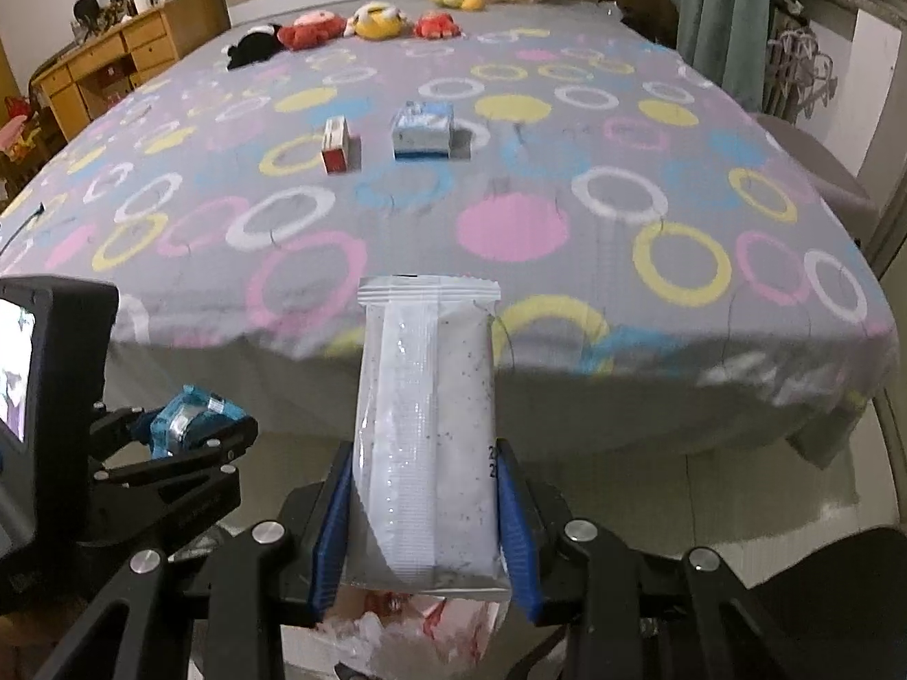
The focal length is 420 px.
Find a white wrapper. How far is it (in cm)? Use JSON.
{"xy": [424, 525], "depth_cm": 9.5}
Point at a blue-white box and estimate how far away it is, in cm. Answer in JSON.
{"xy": [424, 124], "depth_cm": 41.5}
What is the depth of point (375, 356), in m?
0.120
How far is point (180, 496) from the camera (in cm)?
14.3
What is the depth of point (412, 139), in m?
0.424
